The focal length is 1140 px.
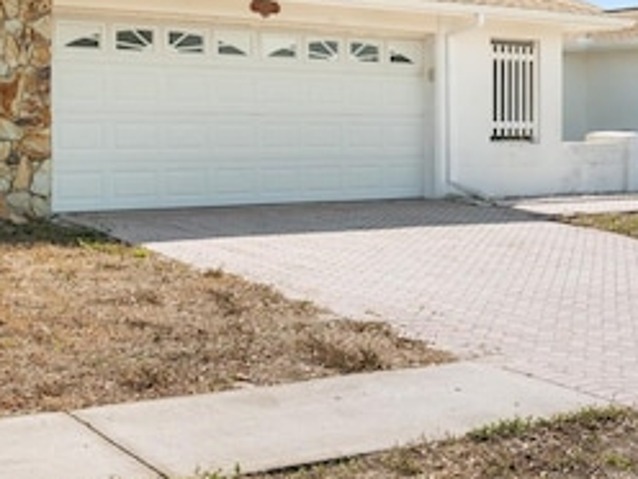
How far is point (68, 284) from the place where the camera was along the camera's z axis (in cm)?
1006

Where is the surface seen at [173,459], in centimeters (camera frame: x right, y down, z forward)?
(-65, 101, 552)

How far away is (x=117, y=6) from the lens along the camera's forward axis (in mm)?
15212

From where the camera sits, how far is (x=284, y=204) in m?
16.6

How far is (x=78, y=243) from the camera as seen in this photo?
12548 millimetres

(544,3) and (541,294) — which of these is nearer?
(541,294)

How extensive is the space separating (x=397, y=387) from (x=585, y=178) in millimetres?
13043

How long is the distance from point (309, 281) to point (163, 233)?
3.31 m

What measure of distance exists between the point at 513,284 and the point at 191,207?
20.9ft

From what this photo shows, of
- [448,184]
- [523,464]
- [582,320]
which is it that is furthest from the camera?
[448,184]

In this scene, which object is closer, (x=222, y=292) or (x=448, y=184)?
(x=222, y=292)

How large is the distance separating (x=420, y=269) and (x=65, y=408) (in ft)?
18.3

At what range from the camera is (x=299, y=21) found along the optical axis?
16529 mm

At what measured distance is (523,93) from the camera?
61.3ft

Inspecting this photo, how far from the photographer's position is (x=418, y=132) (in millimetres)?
17868

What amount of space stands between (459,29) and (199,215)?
17.5 feet

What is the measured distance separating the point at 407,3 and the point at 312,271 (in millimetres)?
6660

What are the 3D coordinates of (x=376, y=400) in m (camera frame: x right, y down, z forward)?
(0.34, 0.91, 6.58)

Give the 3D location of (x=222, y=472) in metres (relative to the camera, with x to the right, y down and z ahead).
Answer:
(-0.41, 1.04, 5.34)

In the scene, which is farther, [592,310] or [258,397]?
[592,310]

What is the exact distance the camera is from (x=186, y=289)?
9.96 meters

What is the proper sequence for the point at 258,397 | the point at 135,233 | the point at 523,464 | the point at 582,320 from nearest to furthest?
the point at 523,464 → the point at 258,397 → the point at 582,320 → the point at 135,233

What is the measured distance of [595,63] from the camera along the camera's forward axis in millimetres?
23781
